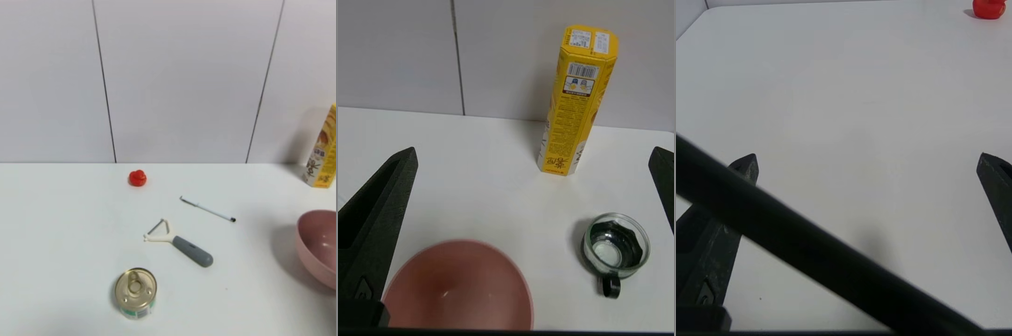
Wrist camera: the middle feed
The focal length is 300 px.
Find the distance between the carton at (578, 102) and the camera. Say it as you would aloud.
Three hundred fifty-five millimetres.
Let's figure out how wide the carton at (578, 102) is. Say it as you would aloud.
Fifty-nine millimetres.
